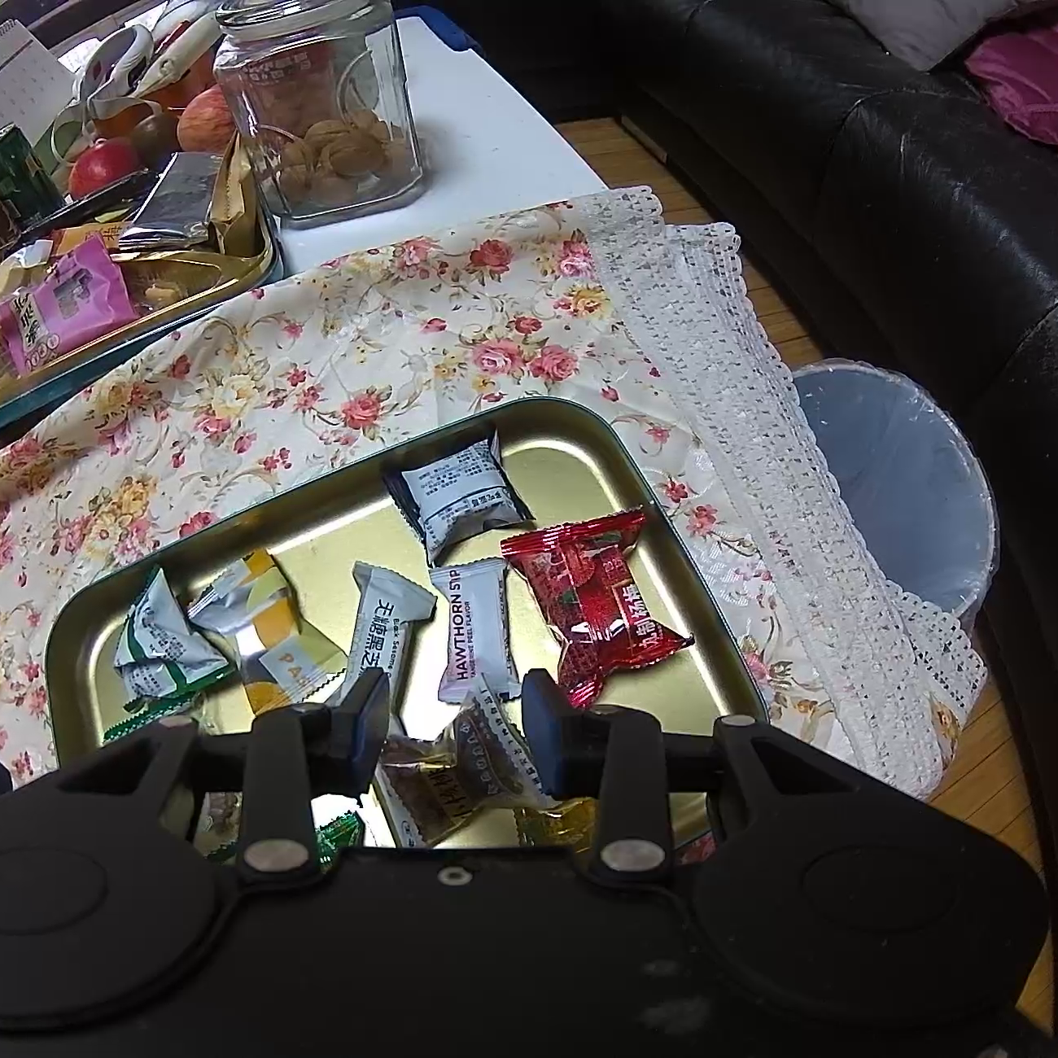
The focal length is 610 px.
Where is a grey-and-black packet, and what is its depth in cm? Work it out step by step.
Position in the image: (460, 496)
Opposite edges: (409, 524), (508, 479)
Apparent size = √((508 - 409)² + (524 - 479)²) = 109 px
True size ≈ 5.0 cm
Distance = focal length · true size / apparent size = 610 · 5.0 / 109 = 28.0 cm
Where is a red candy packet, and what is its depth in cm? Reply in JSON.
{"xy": [593, 606], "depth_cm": 23.3}
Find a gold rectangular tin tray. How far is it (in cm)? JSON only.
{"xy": [711, 618], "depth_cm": 23.3}
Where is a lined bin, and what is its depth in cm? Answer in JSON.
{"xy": [907, 504], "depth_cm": 37.4}
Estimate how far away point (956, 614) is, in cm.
27.8
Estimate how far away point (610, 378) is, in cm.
31.2
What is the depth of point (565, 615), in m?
0.237
